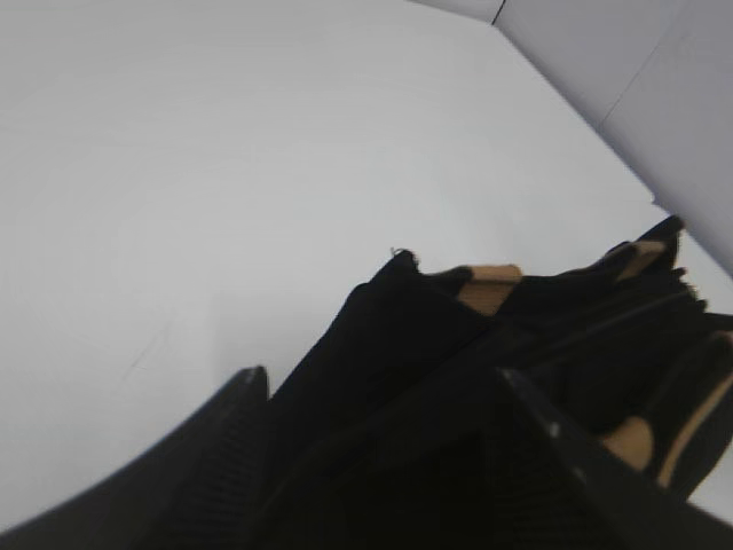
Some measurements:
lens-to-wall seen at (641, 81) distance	73.6 centimeters
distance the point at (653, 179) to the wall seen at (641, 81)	13.3 centimeters
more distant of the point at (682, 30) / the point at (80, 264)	The point at (682, 30)
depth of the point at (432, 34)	81.8 centimeters
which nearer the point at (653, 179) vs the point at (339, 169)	The point at (339, 169)
